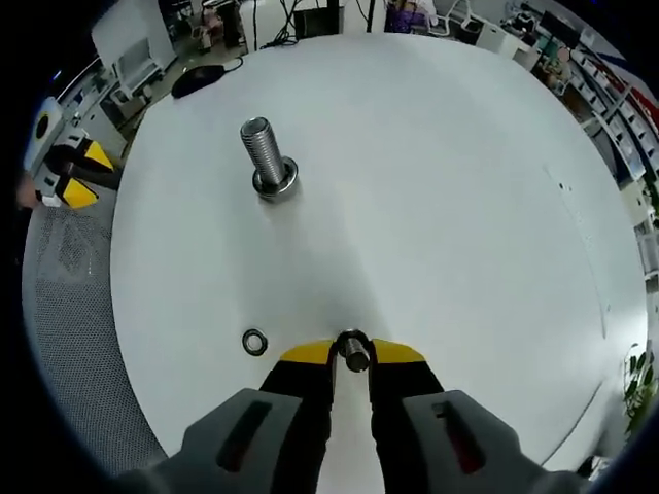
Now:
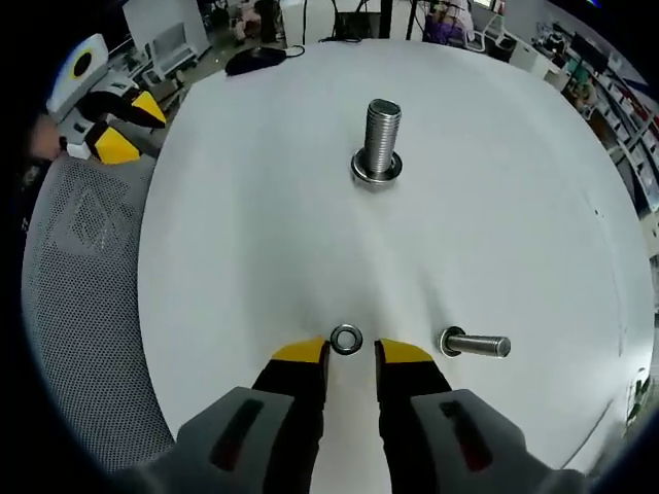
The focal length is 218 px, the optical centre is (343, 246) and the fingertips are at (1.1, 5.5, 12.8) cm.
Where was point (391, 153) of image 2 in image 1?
[283, 163]
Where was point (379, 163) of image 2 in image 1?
[274, 174]
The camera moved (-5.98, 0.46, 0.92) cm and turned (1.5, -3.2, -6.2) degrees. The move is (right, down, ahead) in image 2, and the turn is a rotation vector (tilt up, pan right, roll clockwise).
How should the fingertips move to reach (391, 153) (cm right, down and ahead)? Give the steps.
Match in image 1: (283, 163)
Lens distortion: too large to triangulate
Estimated depth: about 13.3 cm
Right of the camera: about 3.2 cm
Down from the camera: about -6.1 cm
Offset = (right, down, depth) - fingertips = (3.2, -6.1, 13.3) - (1.1, 5.5, 12.8) = (2.1, -11.6, 0.5) cm
Would closing now pinch that exact spot? no
